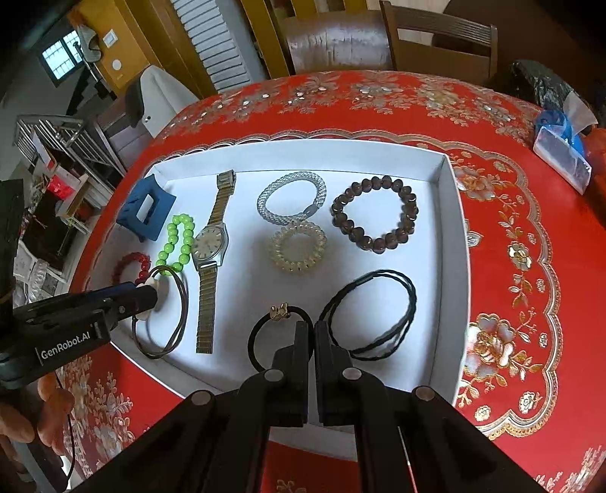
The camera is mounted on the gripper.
- I want to know how far the spot at (374, 133) is from the camera. Measure in centimeters. Leave out the unit.
= 21.8
- Checking: how far is the white tray at (450, 212) from my camera right now (centimeters)? Leave out the unit.
= 13.8
- Looking at this photo, what's the depth of the watch at (210, 242) (centimeters)? Leave out the unit.
= 18.4
- In terms of distance to the camera, which is greater: the spot at (178, 93) or the gold charm at (279, 311)?
= spot at (178, 93)
- Estimate depth: the spot at (434, 232). Measure in centimeters. Leave out the unit.
= 15.4
- As seen in the photo, which lies farther from the camera: the spot at (470, 341) or the spot at (167, 323)?
= spot at (167, 323)
- Seen from the camera, which is farther off, the spot at (210, 148) or the spot at (139, 327)?
= spot at (210, 148)
